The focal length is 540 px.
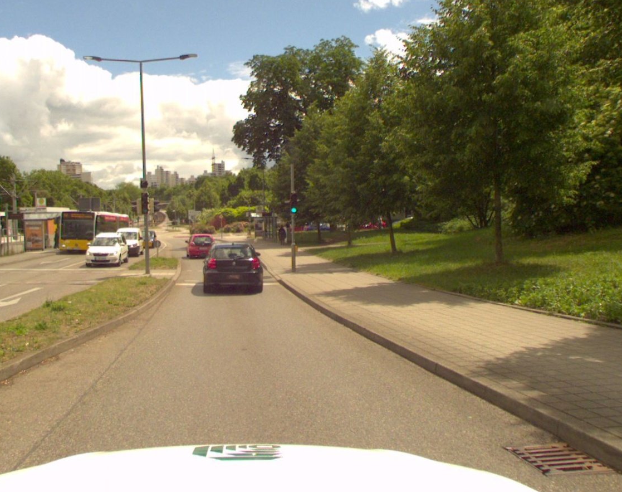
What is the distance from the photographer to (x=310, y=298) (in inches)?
512

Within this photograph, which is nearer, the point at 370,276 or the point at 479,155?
the point at 479,155

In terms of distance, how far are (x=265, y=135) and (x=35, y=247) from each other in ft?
76.4

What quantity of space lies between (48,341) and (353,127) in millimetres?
18915

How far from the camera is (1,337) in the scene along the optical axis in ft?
23.7

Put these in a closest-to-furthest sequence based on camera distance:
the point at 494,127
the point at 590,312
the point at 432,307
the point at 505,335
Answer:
1. the point at 505,335
2. the point at 590,312
3. the point at 432,307
4. the point at 494,127

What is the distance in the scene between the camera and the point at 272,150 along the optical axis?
177ft

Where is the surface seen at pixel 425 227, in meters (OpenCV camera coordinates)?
(9.45, -1.62, 49.42)

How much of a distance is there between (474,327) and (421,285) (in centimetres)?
631

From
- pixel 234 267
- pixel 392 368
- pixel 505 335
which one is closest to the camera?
pixel 392 368

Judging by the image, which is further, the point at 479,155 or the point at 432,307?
the point at 479,155

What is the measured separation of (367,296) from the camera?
1287 centimetres

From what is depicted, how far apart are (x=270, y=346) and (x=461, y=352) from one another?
260cm

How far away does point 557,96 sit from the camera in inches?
534

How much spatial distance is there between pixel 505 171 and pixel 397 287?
4013 mm

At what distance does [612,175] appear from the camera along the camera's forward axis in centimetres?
1936

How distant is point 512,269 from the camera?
49.2ft

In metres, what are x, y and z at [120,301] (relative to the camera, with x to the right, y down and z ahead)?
(-4.37, 1.24, 11.66)

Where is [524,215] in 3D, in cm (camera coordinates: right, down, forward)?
(798, -117, 2251)

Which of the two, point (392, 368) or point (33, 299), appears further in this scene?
point (33, 299)

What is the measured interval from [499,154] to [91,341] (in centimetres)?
1183

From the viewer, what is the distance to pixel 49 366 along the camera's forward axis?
20.9 feet

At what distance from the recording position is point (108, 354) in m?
7.09
